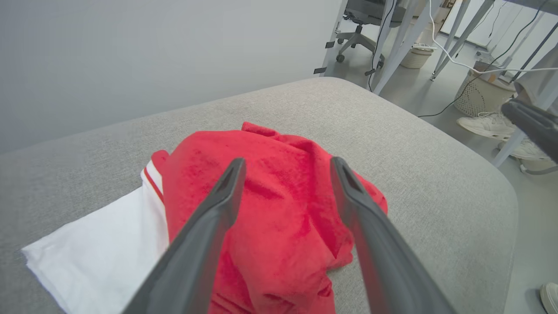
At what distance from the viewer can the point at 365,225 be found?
0.072 meters

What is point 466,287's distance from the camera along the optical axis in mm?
211

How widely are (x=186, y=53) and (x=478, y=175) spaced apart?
61.1cm

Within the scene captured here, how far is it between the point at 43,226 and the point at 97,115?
1.162 feet

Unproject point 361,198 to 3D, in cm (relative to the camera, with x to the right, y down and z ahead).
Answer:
(3.1, 1.8, 8.1)

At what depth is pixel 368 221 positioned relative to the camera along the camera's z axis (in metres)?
0.073

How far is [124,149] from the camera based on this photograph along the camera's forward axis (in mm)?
234

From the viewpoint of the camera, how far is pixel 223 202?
0.267 ft

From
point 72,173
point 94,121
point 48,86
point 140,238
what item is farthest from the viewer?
point 94,121

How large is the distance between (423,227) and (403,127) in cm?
22.5

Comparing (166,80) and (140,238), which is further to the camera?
(166,80)

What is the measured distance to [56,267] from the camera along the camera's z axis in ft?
0.460

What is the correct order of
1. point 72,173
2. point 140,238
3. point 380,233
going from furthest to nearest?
point 72,173
point 140,238
point 380,233

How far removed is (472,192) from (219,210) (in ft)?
1.348

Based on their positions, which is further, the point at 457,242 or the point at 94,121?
the point at 94,121

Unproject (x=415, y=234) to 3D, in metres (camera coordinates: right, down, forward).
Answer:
(0.164, 0.101, 0.250)

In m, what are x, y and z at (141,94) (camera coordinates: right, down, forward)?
(-0.296, -0.121, 0.455)

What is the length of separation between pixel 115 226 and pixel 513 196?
56.1 centimetres

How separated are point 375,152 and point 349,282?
0.748 ft

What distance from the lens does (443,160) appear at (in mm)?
367

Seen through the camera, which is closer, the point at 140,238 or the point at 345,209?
the point at 345,209

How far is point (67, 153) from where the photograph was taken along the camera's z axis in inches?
8.44

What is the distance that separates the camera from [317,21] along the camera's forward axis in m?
0.621
